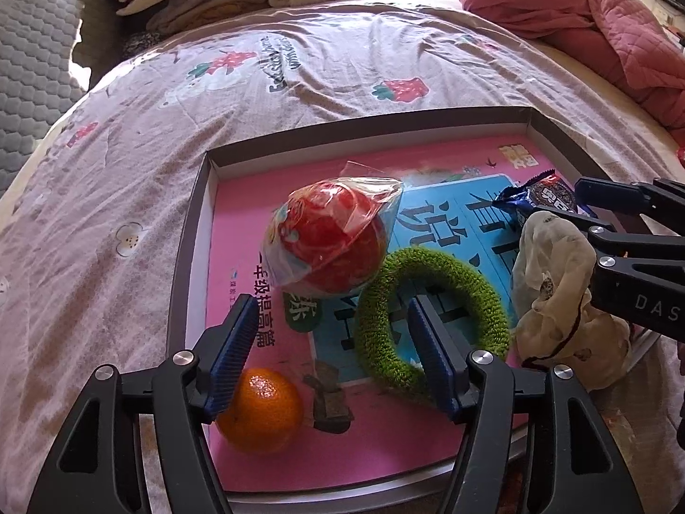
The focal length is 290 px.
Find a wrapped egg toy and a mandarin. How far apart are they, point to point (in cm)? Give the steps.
Wrapped egg toy: pixel (329, 242), depth: about 10.6 cm
Mandarin: pixel (261, 411), depth: about 9.0 cm
Difference across the image: about 6.8 cm
Depth difference = 10.6 - 9.0 = 1.6 cm
Total distance = sqrt(difference across the image^2 + depth difference^2) = sqrt(6.8^2 + 1.6^2) = 7.0 cm
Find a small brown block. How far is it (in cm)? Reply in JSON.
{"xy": [329, 395], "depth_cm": 11.8}
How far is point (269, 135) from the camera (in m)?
0.210
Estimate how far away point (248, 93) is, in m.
0.317
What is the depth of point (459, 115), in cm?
22.3
